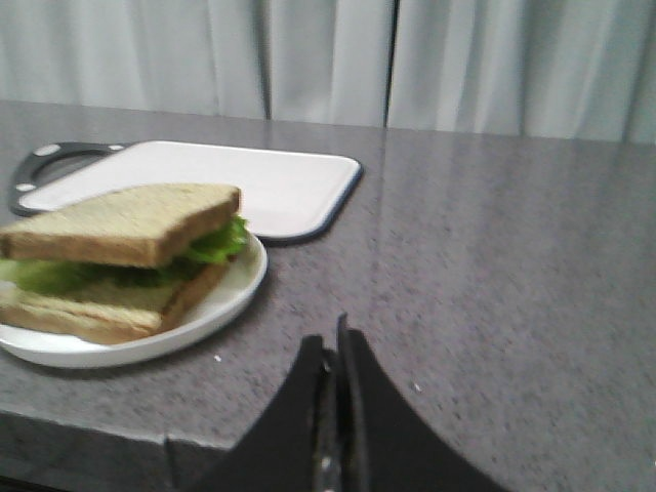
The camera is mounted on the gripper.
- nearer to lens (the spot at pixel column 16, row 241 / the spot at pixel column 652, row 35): the spot at pixel column 16, row 241
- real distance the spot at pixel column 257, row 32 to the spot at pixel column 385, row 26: 20.1 centimeters
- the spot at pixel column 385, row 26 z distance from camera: 73.3 centimeters
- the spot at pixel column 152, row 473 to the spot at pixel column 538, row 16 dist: 70.6 centimeters
